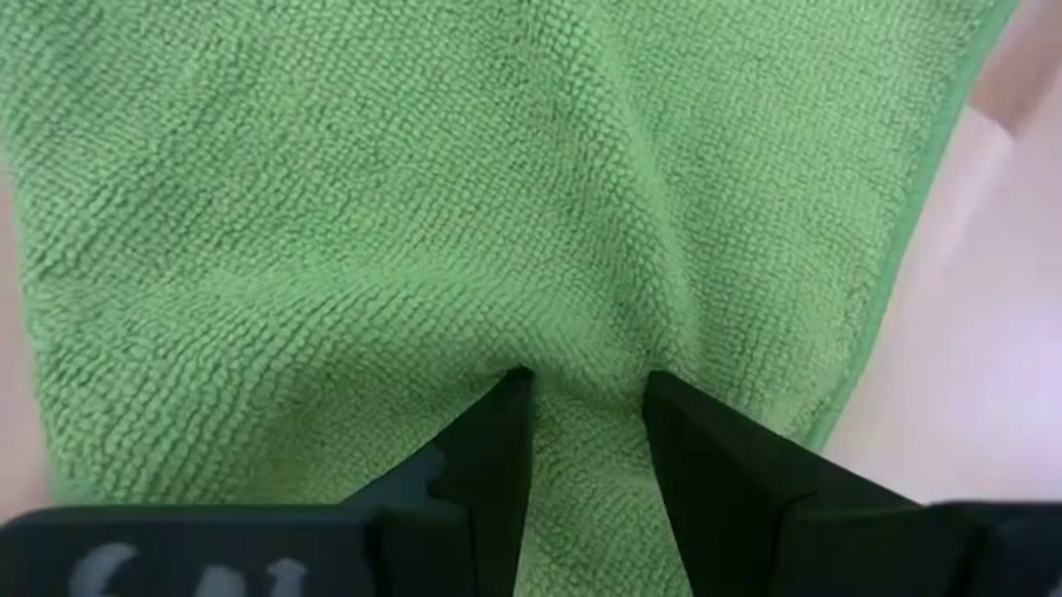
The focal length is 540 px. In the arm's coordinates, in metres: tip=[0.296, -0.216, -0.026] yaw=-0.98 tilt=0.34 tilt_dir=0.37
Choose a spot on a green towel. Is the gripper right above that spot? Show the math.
Green towel: at (584, 332)
Where the gripper would land: (585, 397)
Error right in the image ≈ 0.000 m
Error up in the image ≈ 0.013 m
Image right, in the arm's axes = (cos(yaw), sin(yaw)) = (cos(-0.98), sin(-0.98)) = (0.557, -0.830)
Image up, in the arm's axes = (-sin(yaw), cos(yaw)) = (0.830, 0.557)
Move = error right × image right + error up × image up = 0.000 × (0.557, -0.830) + 0.013 × (0.830, 0.557) = (0.011, 0.007) m
Target = tip + move = (0.296, -0.216) + (0.011, 0.007) = (0.307, -0.209) m
Distance to move = √(0.011² + 0.007²) = 0.013 m
Lined up (within 0.02 m)? 0.013 < 0.02, so yes
